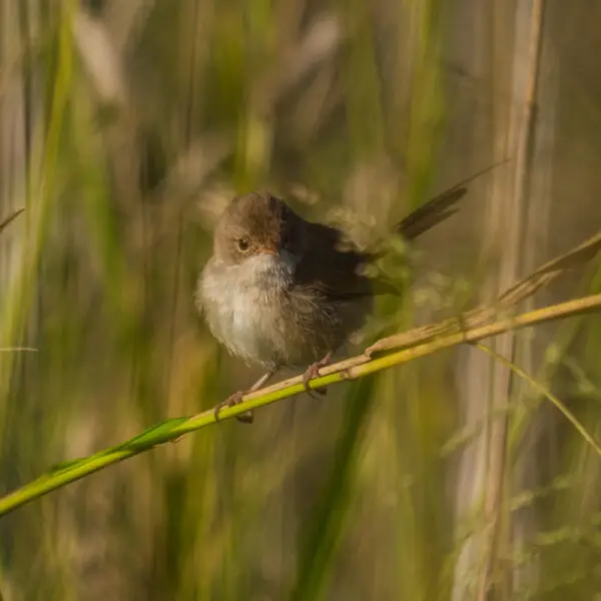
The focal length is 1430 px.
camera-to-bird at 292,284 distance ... 411 mm
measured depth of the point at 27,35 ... 333 mm
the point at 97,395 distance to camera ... 402 mm
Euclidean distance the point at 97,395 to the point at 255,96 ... 95 mm
